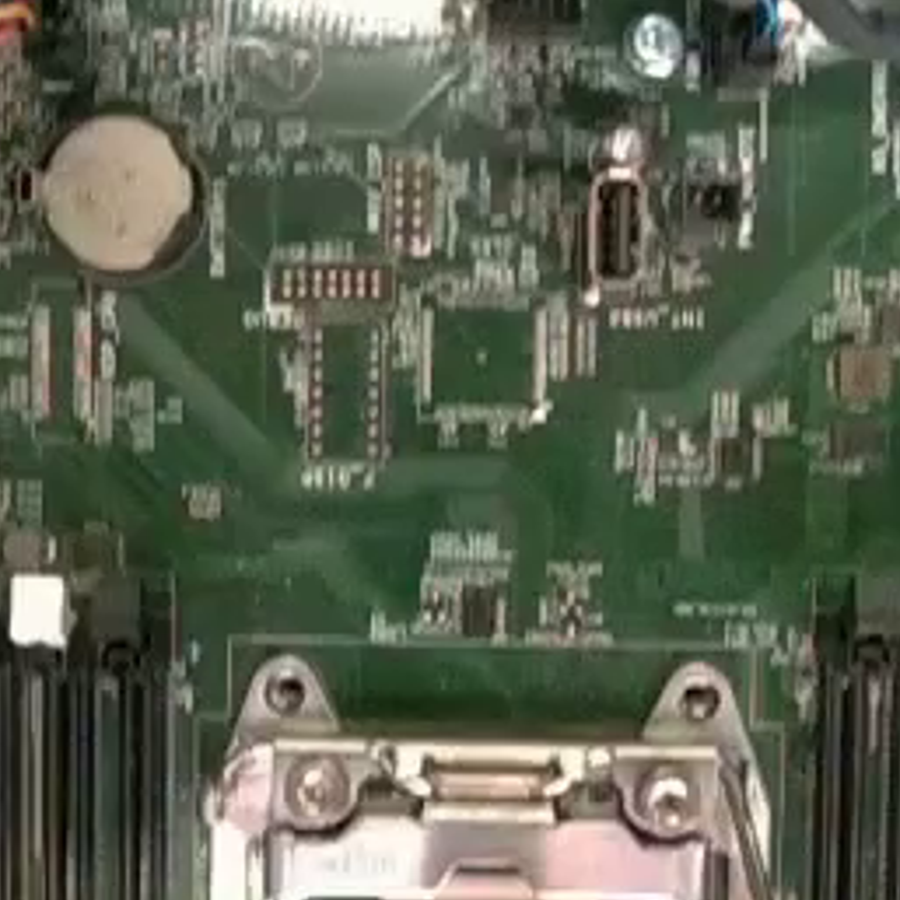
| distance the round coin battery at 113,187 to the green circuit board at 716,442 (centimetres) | 9 |
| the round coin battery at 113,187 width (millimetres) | 20 |
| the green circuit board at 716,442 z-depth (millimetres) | 187 |
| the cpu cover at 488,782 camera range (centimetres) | 18 |
